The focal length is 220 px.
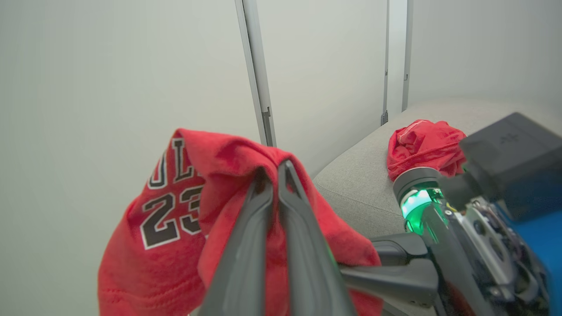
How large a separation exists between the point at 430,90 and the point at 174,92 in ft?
4.431

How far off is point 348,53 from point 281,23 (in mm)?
474

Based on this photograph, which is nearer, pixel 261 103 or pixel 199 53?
pixel 199 53

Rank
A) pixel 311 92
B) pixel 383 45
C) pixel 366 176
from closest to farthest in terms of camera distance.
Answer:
1. pixel 366 176
2. pixel 311 92
3. pixel 383 45

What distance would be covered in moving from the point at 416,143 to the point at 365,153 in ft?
0.590

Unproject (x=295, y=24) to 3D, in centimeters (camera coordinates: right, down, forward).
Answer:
(5.8, -44.6, 74.9)

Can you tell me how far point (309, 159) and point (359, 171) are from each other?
0.421m

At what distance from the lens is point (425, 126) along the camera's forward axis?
46.2 cm

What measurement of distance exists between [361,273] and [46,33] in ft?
1.792

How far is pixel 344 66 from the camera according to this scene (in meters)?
1.027

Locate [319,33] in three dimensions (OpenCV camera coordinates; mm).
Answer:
(162, -470, 849)

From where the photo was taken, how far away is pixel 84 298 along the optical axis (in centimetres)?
42.5

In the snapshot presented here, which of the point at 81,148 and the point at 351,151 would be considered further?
the point at 351,151

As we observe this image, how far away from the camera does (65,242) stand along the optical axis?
391 millimetres

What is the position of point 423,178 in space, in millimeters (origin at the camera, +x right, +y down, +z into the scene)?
(115, 22, 169)

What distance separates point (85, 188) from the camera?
404 millimetres

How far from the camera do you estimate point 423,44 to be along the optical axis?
1.154 m

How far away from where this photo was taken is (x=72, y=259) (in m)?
0.402

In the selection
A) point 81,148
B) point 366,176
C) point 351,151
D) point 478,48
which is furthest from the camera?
point 478,48

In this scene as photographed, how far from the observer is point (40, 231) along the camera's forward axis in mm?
361

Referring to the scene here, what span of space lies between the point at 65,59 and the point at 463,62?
150.7 cm

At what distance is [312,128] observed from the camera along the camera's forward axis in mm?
932
